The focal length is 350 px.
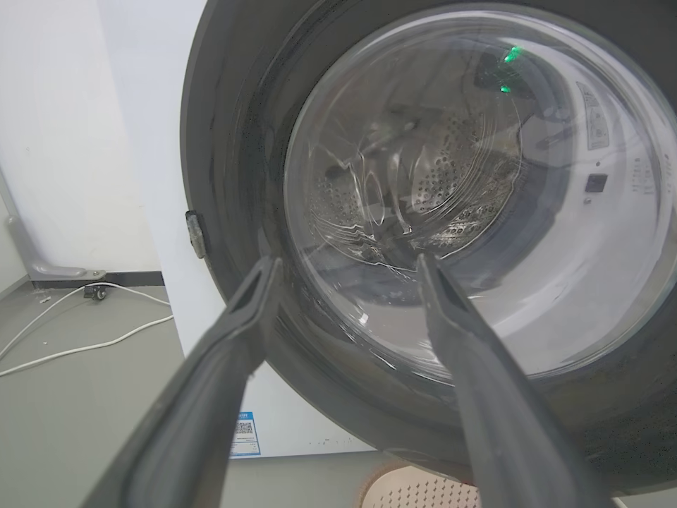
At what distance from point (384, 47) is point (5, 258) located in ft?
3.92

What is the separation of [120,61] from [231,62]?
0.363ft

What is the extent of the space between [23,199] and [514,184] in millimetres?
1239

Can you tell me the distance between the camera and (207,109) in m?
0.30

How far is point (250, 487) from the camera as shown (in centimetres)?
57.7

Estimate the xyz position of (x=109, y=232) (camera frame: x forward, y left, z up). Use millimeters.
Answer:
(1045, 672, 63)

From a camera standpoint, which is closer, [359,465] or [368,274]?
[368,274]

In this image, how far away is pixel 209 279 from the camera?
1.365ft

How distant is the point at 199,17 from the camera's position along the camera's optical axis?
29.0 cm

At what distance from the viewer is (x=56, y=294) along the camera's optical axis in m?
1.09

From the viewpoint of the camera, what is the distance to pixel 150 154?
347mm

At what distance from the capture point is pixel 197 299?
43.1 centimetres

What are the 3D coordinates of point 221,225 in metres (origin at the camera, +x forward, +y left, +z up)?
(0.351, 0.116, 0.028)

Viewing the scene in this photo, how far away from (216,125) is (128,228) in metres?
0.89

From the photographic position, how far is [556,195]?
39.9 centimetres

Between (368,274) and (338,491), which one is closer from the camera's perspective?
(368,274)

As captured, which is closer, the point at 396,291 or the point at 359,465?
the point at 396,291
